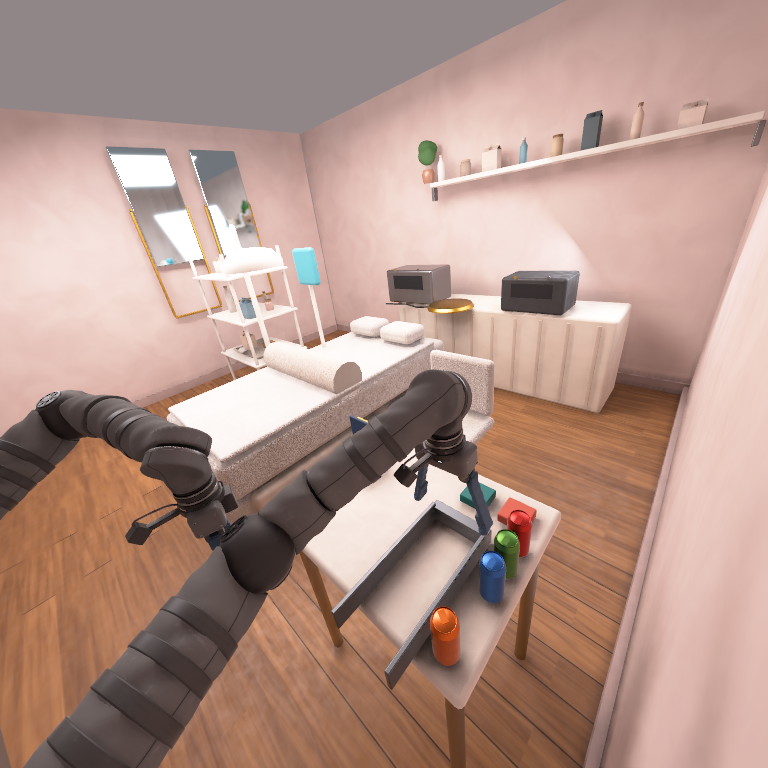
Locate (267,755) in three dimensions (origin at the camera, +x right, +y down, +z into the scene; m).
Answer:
(-0.405, 1.293, 1.114)

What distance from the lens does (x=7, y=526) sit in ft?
7.500

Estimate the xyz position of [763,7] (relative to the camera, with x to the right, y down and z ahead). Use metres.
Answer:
(2.086, -2.070, 1.760)

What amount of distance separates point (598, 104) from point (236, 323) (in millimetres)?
3279

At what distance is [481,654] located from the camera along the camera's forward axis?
0.644m

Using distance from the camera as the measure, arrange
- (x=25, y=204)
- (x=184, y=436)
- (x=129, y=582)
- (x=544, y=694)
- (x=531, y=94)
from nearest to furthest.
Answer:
(x=184, y=436) < (x=544, y=694) < (x=129, y=582) < (x=531, y=94) < (x=25, y=204)

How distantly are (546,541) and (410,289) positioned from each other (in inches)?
111.86

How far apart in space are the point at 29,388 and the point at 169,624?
4.255 meters

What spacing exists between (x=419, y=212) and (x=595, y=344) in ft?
7.980

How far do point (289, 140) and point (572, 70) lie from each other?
3447 millimetres

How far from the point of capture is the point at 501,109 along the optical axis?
275.8cm

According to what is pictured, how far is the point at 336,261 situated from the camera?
5.009m

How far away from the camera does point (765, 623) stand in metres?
0.283

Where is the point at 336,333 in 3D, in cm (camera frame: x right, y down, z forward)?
(-80.8, -85.9, 544.7)

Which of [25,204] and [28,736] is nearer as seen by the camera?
[28,736]

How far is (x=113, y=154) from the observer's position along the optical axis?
121.28 inches

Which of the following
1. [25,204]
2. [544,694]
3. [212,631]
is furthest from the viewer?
[25,204]

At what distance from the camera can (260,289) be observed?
450.0cm

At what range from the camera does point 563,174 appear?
104.35 inches

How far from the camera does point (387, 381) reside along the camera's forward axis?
2.467 metres

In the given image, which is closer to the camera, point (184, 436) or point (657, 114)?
point (184, 436)

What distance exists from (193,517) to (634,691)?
1.120 meters

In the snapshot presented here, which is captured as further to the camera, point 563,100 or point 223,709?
point 563,100
